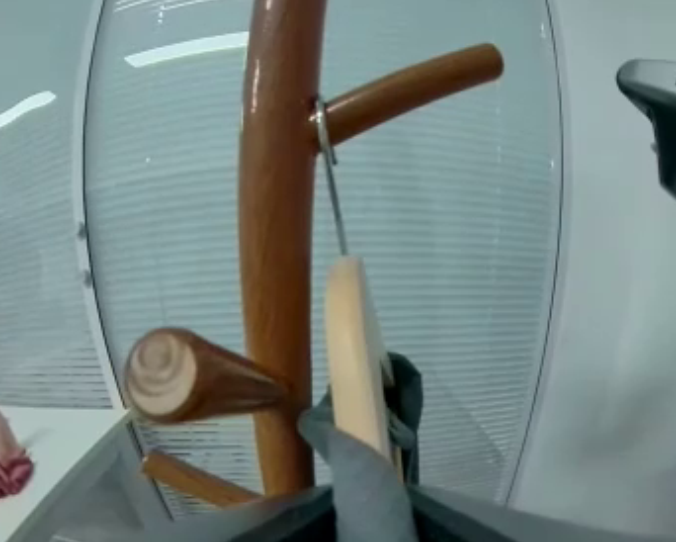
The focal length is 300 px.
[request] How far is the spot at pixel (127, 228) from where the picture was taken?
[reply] 22 in
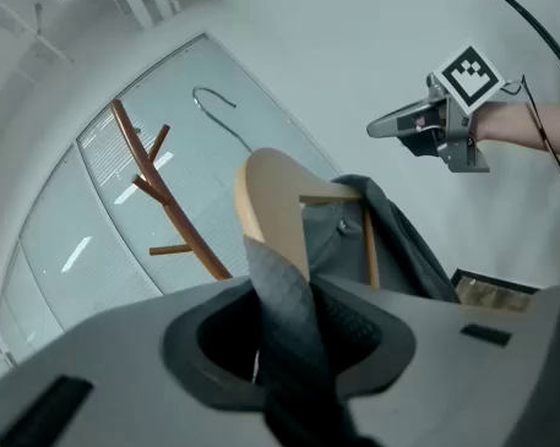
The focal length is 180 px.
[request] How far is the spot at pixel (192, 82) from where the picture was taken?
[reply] 27 in
